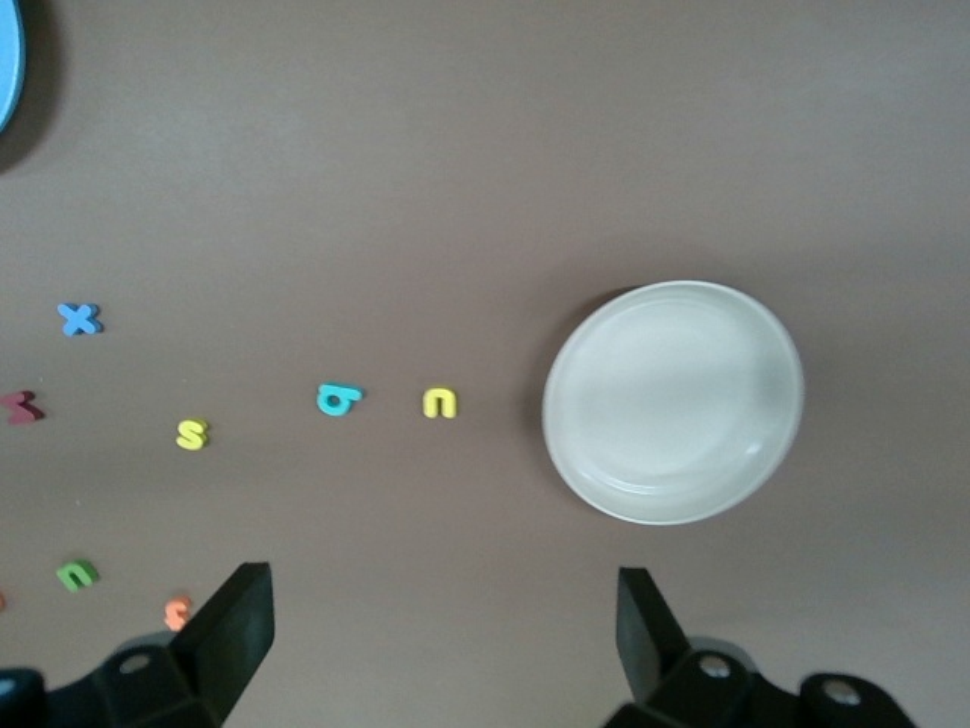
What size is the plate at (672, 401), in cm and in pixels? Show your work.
True span ≈ 20.0 cm
Edges: (543, 402), (802, 402)
Span in pixels = 802 - 543 = 259 px
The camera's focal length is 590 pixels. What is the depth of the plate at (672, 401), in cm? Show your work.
Distance from the camera = focal length × true span / span in pixels = 590 × 20.0 / 259 = 45.6 cm
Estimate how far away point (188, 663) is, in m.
0.112
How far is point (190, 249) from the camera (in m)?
0.431
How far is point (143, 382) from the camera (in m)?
0.459
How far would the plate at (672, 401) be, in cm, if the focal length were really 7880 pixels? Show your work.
Distance from the camera = focal length × true span / span in pixels = 7880 × 20.0 / 259 = 608.5 cm
